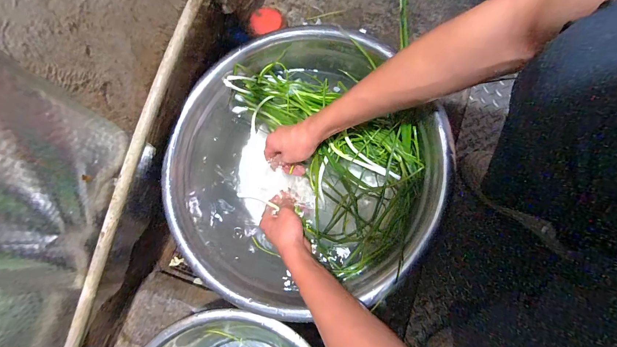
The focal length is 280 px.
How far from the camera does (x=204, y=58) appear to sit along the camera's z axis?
54.5 cm

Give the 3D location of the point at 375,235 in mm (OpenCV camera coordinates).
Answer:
(117, 108, 486)

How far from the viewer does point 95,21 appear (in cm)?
31.3

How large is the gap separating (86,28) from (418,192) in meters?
0.492

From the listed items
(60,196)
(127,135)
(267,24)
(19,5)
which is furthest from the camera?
(267,24)

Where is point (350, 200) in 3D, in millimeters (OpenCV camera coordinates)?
(77, 50, 504)

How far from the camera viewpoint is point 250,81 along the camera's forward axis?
54.8cm

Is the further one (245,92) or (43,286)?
(245,92)

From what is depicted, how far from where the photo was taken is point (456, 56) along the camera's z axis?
296 millimetres

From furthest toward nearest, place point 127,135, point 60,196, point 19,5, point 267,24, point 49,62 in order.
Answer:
1. point 267,24
2. point 127,135
3. point 60,196
4. point 49,62
5. point 19,5

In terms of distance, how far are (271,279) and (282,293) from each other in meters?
0.031

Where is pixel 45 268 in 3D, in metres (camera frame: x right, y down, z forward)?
(-0.339, 0.122, 0.355)

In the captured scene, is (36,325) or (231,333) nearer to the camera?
(36,325)

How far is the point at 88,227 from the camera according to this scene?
40.4 cm

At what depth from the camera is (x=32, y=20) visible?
0.260 meters

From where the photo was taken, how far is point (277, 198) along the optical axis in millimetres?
528

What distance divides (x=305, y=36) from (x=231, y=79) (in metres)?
0.160

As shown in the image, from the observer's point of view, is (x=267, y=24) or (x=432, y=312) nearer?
(x=432, y=312)

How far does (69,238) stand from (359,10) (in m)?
0.724

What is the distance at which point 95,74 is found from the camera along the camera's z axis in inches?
13.23

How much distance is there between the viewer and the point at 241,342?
0.542m

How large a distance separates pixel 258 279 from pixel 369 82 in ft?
1.175

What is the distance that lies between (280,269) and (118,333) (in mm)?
354
